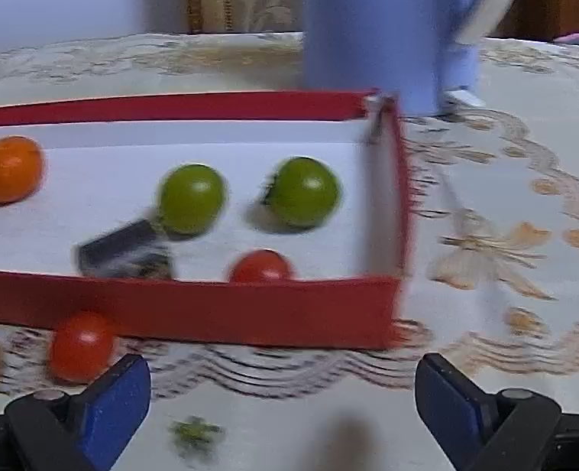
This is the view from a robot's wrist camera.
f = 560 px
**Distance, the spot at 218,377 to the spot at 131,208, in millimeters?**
Roughly 134 mm in a straight line.

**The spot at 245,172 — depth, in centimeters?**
About 33.2 cm.

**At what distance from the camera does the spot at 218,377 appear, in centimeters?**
It's roughly 20.4 cm from the lens.

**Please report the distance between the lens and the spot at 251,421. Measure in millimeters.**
The depth is 185 mm.

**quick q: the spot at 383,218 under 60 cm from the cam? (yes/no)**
Yes.

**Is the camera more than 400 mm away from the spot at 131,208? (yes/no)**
No.

